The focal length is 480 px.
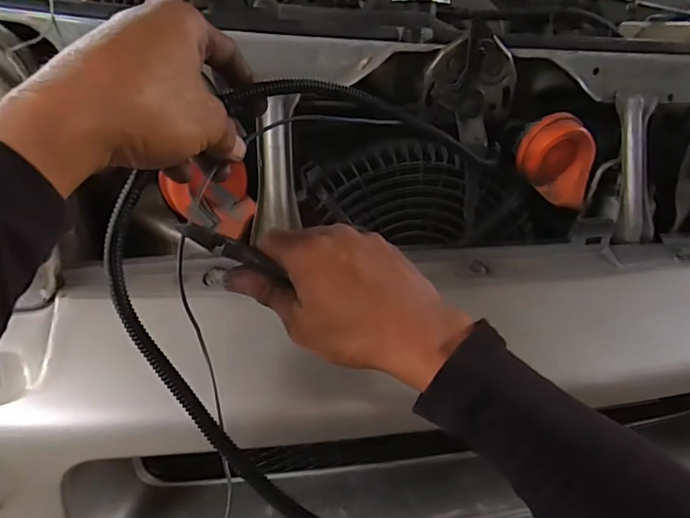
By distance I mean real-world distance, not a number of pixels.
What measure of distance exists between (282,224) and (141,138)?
23.3 centimetres

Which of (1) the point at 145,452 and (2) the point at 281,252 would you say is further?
(1) the point at 145,452

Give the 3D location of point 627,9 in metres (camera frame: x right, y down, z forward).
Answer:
(0.624, -0.551, 1.038)

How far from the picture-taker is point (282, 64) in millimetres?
434

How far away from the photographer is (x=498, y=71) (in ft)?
1.558

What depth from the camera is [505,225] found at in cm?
52.1

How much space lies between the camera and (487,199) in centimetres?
49.4

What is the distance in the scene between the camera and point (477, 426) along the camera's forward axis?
9.74 inches

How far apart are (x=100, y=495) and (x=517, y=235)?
0.476 metres

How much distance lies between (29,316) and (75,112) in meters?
0.275

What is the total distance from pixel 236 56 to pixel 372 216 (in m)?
0.228

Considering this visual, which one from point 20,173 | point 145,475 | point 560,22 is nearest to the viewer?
point 20,173

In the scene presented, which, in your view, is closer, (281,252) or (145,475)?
(281,252)

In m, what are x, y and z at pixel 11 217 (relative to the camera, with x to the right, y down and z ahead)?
(-0.126, -0.016, 0.189)

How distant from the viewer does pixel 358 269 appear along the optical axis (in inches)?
10.86

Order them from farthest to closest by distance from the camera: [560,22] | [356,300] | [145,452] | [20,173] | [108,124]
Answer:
[560,22] > [145,452] > [356,300] > [108,124] > [20,173]

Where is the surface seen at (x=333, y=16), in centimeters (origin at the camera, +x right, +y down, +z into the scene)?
(-1.1, -25.2, 50.4)

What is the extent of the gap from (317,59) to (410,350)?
0.300 metres

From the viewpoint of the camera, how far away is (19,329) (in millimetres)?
390

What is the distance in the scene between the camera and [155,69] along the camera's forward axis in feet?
0.733

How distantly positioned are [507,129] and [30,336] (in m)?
0.484

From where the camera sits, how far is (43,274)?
41.9cm

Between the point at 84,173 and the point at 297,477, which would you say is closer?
the point at 84,173
